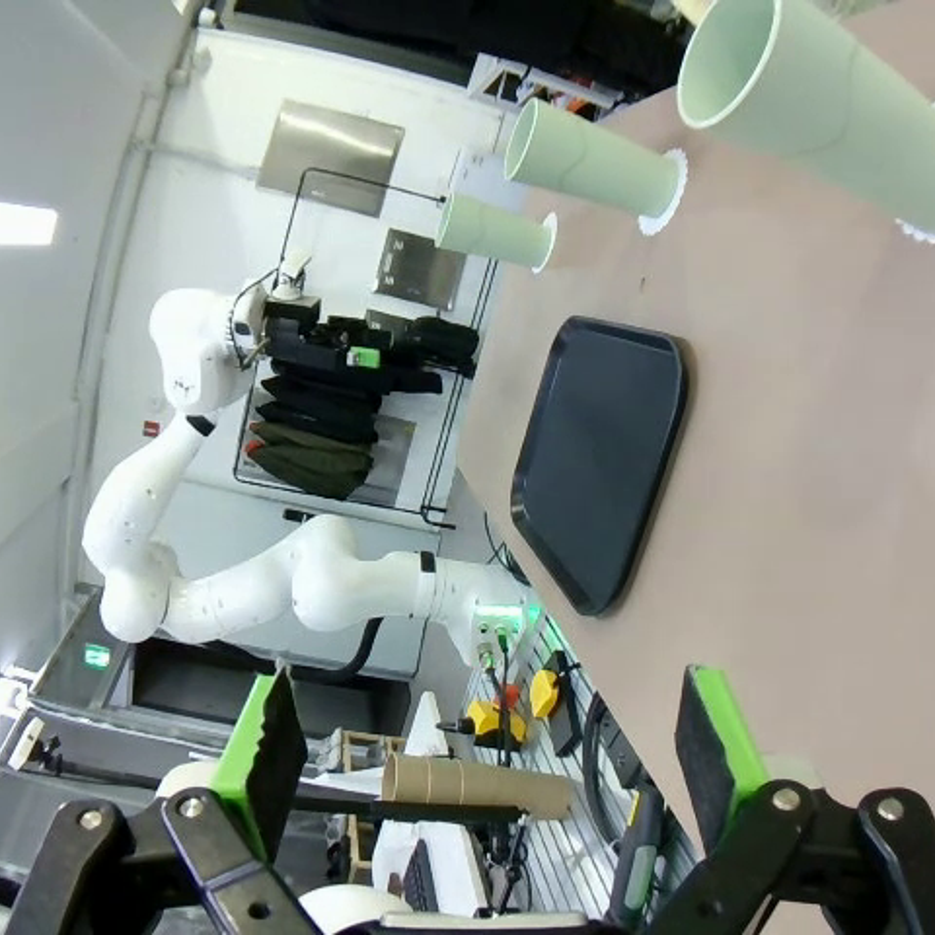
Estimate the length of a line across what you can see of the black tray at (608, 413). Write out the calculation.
Physical span: about 26.6 cm
Opposite edges: (557, 584), (632, 328)
Span in pixels = sqrt((632 - 557)^2 + (584 - 328)^2) = 267 px
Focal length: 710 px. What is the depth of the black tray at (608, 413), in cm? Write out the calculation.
Depth = focal length * physical span / span in pixels = 710 * 26.6 / 267 = 70.7 cm
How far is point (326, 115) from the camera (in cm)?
392.6
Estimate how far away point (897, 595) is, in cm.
31.5
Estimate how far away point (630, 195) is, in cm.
64.9
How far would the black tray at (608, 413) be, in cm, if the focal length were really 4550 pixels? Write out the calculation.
Depth = focal length * physical span / span in pixels = 4550 * 26.6 / 267 = 453.3 cm
